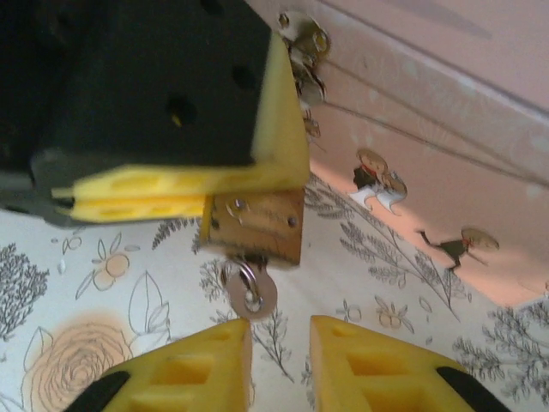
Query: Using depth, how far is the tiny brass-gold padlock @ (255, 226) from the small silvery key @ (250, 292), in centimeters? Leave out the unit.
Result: 1.8
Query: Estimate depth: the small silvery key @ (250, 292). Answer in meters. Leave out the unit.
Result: 0.091
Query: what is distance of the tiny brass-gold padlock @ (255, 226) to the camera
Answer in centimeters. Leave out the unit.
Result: 8.9
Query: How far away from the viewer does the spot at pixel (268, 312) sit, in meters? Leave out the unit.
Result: 0.089
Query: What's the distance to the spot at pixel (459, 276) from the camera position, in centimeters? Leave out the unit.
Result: 14.7
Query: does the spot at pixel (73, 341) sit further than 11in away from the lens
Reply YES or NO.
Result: NO
